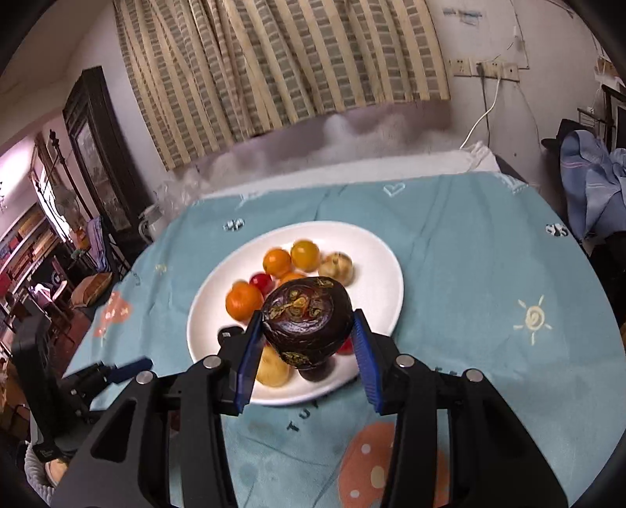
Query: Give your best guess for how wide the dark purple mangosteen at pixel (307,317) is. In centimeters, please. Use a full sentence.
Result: Width-wise, the dark purple mangosteen at pixel (307,317) comes in at 4.5 centimeters.
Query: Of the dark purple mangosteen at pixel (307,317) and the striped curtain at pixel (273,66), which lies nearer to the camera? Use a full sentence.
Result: In the depth comparison of the dark purple mangosteen at pixel (307,317) and the striped curtain at pixel (273,66), the closer one is the dark purple mangosteen.
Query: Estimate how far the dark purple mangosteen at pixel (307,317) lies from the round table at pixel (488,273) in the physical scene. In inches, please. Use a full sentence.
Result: The round table at pixel (488,273) and the dark purple mangosteen at pixel (307,317) sit about 8.7 inches from each other.
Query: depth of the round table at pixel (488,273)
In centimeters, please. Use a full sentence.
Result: Measured from the camera, the round table at pixel (488,273) is 20.9 centimeters away.
